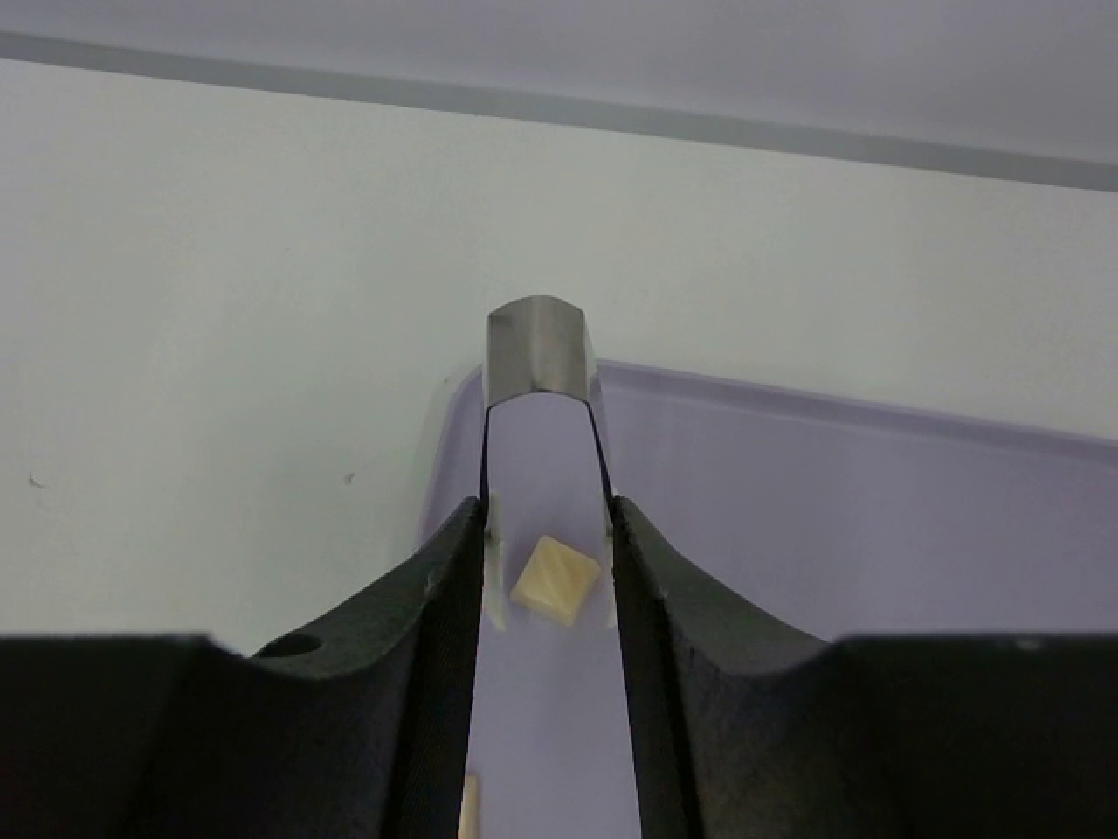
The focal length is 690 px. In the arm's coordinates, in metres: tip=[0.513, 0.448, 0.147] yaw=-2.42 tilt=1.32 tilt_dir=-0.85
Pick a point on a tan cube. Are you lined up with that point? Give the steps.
Tan cube: pixel (556, 577)
Spot straight below the gripper: (547, 612)
Gap right in the picture ≈ 0.004 m
Gap up in the picture ≈ 0.012 m
Picture right, in the arm's axes = (cos(yaw), sin(yaw)) = (cos(-2.42), sin(-2.42)) = (-0.751, -0.661)
Picture up, in the arm's axes = (-sin(yaw), cos(yaw)) = (0.661, -0.751)
Move = gap right · picture right + gap up · picture up = 0.004 · (-0.751, -0.661) + 0.012 · (0.661, -0.751) = (0.005, -0.012) m
Target = tip + move = (0.513, 0.448) + (0.005, -0.012) = (0.518, 0.436) m
Distance to move = √(0.005² + (-0.012)²) = 0.013 m
Lined up (within 0.02 m)? 0.013 < 0.02, so yes
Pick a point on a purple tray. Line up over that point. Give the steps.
Purple tray: pixel (851, 516)
Spot straight below the gripper: (547, 612)
Gap right in the picture ≈ 0.123 m
Gap up in the picture ≈ 0.038 m
Picture right, in the arm's axes = (cos(yaw), sin(yaw)) = (cos(-2.42), sin(-2.42)) = (-0.751, -0.661)
Picture up, in the arm's axes = (-sin(yaw), cos(yaw)) = (0.661, -0.751)
Move = gap right · picture right + gap up · picture up = 0.123 · (-0.751, -0.661) + 0.038 · (0.661, -0.751) = (-0.067, -0.110) m
Target = tip + move = (0.513, 0.448) + (-0.067, -0.110) = (0.446, 0.338) m
Distance to move = √((-0.067)² + (-0.110)²) = 0.129 m
Already lined up (within 0.02 m)? 0.129 ≥ 0.02, so no
